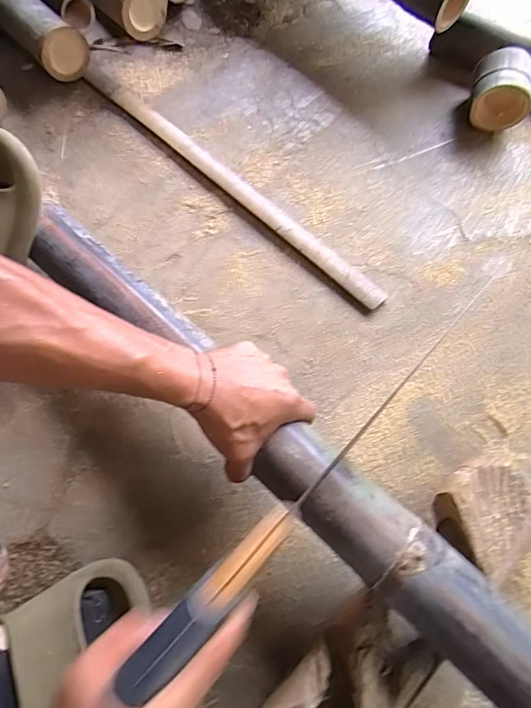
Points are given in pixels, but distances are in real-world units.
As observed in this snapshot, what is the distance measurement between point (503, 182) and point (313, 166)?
25.0cm

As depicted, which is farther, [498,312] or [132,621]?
[498,312]

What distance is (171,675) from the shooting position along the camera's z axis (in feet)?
0.835

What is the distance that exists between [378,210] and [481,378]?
24.7cm

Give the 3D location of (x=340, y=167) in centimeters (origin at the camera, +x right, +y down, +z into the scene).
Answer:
(10.2, -25.5, 58.8)

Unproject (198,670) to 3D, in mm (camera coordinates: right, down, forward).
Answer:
(-39, 184, 259)

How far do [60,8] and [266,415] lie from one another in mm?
711

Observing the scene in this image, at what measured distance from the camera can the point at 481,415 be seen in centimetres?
47.6

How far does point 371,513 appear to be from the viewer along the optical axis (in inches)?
13.49

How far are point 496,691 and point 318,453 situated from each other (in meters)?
0.199

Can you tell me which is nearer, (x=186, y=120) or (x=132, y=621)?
(x=132, y=621)

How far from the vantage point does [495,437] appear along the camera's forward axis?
46.7 cm

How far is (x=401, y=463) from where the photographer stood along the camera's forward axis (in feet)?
1.520

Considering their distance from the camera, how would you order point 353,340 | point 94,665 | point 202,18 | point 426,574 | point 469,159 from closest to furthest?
point 94,665, point 426,574, point 353,340, point 469,159, point 202,18

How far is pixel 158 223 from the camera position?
22.55 inches

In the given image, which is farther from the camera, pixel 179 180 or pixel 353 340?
pixel 179 180

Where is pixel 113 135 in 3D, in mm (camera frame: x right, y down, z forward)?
(-221, -317, 621)

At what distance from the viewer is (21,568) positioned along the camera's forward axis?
0.454 meters

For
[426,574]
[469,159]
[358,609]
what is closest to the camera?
[426,574]

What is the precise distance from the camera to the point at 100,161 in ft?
2.003

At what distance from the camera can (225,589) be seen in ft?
0.909

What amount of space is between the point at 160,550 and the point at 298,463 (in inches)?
7.63

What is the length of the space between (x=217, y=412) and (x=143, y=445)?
198mm
